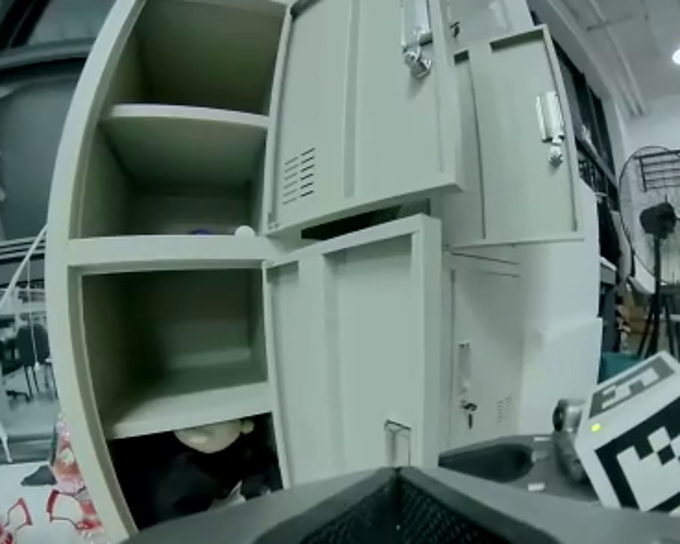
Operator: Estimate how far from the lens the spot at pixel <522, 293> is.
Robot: 61.1 cm.
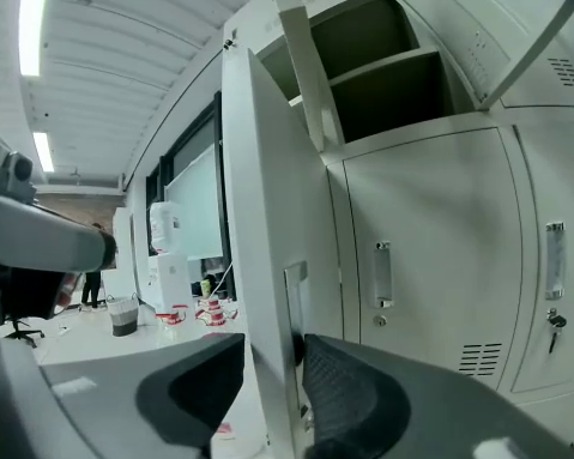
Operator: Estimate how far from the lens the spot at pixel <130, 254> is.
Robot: 285.6 cm.
